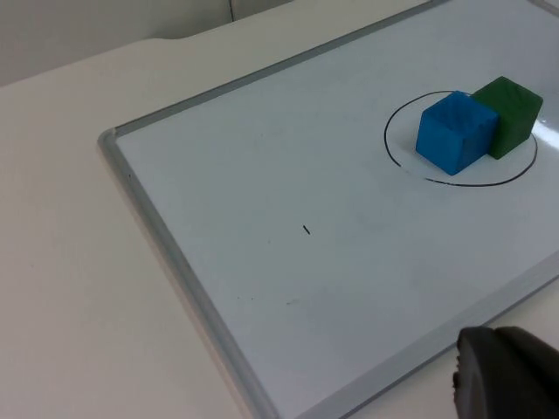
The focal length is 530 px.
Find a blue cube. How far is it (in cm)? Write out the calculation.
Position in the image: (457, 127)
Opposite edges: (435, 164), (474, 100)
Size in the image = sqrt((474 - 435)**2 + (164 - 100)**2) = 75 px
True size ~ 6.8 cm
Distance from the camera = focal length * true size / size in the image = 530 * 6.8 / 75 = 48.1 cm
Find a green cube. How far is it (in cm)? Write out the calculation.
Position in the image: (517, 105)
Opposite edges: (488, 85), (525, 140)
Size in the image = sqrt((525 - 488)**2 + (140 - 85)**2) = 66 px
True size ~ 6.6 cm
Distance from the camera = focal length * true size / size in the image = 530 * 6.6 / 66 = 53.0 cm
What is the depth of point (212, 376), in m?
0.403
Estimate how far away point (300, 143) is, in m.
0.564
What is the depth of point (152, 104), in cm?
62.6
